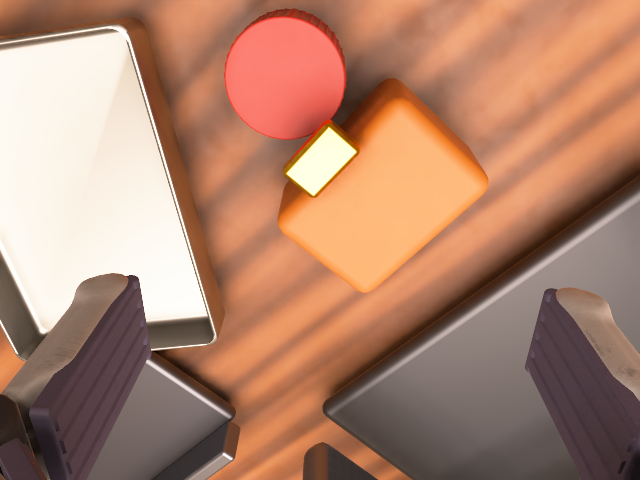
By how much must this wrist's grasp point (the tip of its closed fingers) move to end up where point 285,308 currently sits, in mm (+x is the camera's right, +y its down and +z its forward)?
(-29, 27, 239)

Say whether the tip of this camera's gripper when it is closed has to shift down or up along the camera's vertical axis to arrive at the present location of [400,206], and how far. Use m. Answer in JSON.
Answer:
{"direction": "up", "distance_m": 0.037}

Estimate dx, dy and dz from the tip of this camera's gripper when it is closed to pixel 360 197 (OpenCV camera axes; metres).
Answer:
(0.016, -0.041, 0.136)

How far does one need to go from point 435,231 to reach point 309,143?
0.269 feet

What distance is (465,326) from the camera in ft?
1.14

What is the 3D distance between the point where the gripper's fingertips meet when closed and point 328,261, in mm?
156

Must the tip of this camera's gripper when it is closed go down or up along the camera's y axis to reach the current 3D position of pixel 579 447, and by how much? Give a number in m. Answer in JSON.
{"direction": "down", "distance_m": 0.022}

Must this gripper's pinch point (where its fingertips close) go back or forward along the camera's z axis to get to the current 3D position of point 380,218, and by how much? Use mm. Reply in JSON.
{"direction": "forward", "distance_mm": 142}

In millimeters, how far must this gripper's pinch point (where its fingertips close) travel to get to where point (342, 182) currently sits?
142

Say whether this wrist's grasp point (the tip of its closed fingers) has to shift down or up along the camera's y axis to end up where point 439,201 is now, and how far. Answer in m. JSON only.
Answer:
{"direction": "up", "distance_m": 0.039}

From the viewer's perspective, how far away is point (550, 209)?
332 millimetres

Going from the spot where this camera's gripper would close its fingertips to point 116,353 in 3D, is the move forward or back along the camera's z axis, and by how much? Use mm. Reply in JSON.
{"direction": "back", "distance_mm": 18}

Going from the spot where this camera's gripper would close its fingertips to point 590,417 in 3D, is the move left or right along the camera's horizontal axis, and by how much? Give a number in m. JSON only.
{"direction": "right", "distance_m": 0.048}

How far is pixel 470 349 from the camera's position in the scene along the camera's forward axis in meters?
0.36

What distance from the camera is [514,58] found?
0.950 feet

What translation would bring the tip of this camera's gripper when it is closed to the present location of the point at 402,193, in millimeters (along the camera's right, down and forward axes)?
(37, -43, 135)

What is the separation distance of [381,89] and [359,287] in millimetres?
107

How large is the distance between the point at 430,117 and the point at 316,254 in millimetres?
92

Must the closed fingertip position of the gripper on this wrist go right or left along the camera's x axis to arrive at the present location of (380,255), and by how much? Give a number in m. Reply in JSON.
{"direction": "right", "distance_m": 0.028}

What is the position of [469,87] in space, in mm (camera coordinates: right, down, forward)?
(83, -84, 298)
